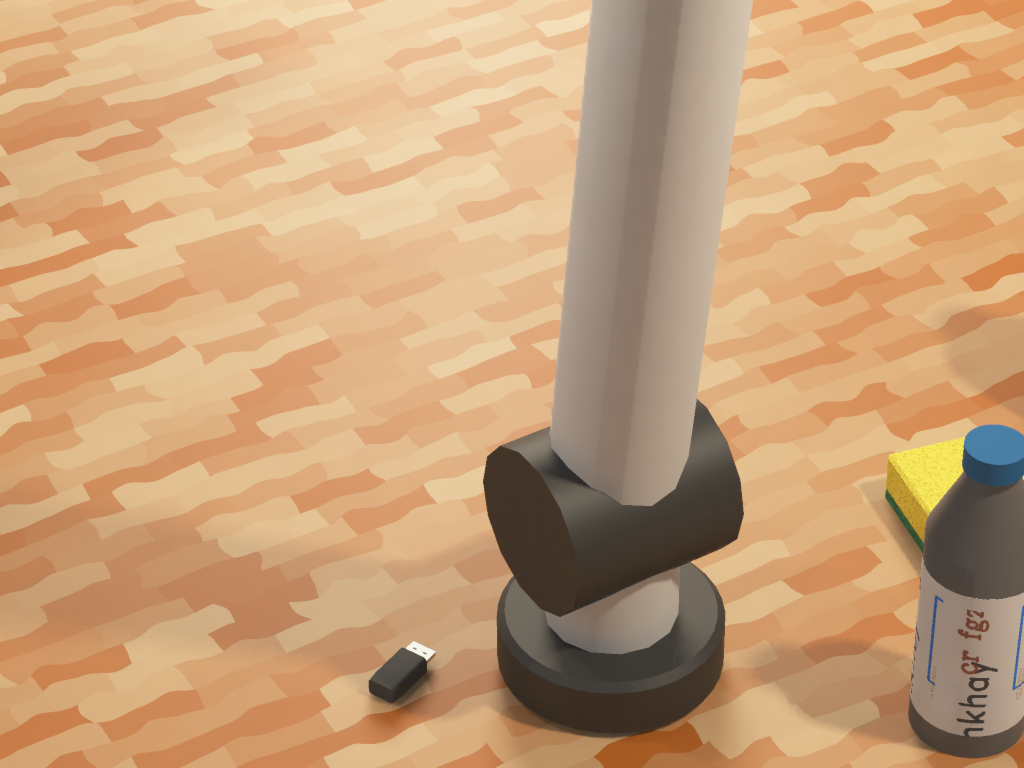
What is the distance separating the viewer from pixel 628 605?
1.57 metres

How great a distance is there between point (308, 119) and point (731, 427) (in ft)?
1.32

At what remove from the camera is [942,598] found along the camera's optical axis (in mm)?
1521

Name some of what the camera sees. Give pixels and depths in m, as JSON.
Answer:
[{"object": "plug", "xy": [400, 672], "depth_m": 1.611}]

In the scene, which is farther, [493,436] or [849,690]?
[493,436]

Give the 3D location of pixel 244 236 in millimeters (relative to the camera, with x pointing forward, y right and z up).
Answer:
(1930, -162, 89)

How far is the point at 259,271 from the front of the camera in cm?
190.1

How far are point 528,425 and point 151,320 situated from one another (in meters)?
0.24

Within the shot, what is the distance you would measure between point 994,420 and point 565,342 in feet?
1.29

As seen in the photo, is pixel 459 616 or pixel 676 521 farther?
pixel 459 616

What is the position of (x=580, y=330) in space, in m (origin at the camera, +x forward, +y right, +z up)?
(1.457, 0.031, 0.024)

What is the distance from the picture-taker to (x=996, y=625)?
1520 millimetres

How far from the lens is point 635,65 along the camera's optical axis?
4.388 ft

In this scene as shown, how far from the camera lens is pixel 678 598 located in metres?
1.60

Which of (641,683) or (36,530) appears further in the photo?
(36,530)

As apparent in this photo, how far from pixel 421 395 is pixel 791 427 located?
21.0 cm

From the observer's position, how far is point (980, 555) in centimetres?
149.8

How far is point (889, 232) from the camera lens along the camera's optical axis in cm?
192.7
